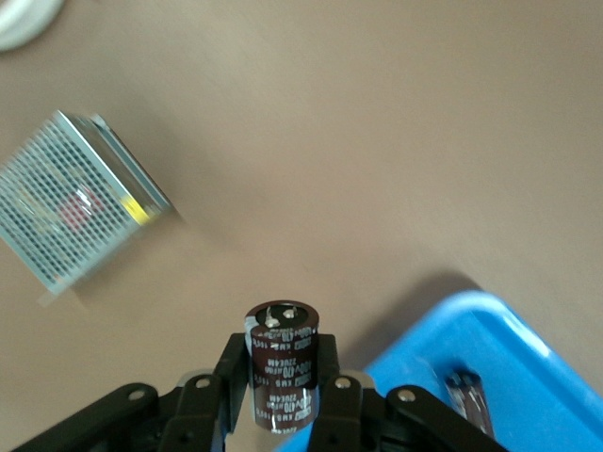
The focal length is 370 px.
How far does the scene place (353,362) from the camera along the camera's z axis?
1.084 feet

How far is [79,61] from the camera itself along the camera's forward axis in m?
0.302

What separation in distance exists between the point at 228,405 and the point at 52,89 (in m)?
0.318

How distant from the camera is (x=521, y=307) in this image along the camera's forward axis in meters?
0.312

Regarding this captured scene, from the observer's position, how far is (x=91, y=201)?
0.280 meters

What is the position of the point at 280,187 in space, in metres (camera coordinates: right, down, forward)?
(-0.020, -0.036, 0.309)

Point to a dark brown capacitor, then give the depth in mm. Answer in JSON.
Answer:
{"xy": [283, 330], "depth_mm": 138}

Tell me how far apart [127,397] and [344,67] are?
26.9 cm

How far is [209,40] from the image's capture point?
11.52 inches

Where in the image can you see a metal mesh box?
(75,208)

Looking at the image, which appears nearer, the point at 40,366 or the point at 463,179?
the point at 463,179

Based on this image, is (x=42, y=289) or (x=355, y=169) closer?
(x=355, y=169)

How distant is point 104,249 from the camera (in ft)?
0.936

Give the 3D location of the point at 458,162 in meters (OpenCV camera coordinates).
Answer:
(0.125, -0.055, 0.296)

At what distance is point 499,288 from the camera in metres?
0.310

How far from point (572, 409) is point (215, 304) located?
0.326 m

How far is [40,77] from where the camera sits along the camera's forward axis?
1.004 ft

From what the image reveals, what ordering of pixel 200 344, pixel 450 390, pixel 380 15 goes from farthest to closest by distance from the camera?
1. pixel 200 344
2. pixel 450 390
3. pixel 380 15

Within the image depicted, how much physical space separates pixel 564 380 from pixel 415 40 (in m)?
0.294
